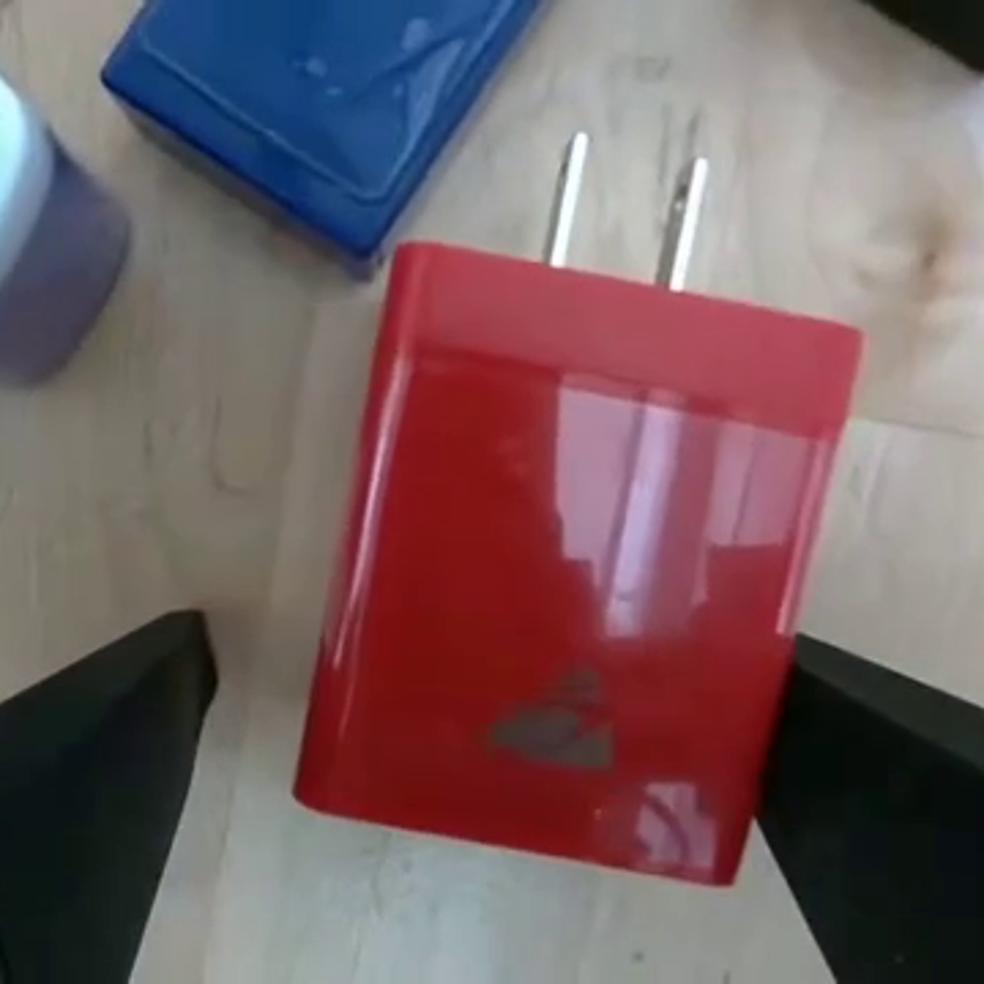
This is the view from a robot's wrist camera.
Two claims: the blue block near (x=321, y=99) is to the left of the red plug adapter, or the blue block near (x=321, y=99) is to the right of the red plug adapter, from the camera's view. Which direction appears in the true claim: right or left?

left

A hand sweeping in sideways from the right side of the frame would come level with which one first, the blue block near (x=321, y=99) or the red plug adapter?

the red plug adapter

A curtain is lowered over the photo from its top edge. Which of the blue block near (x=321, y=99) or the red plug adapter gets covered first?

the blue block

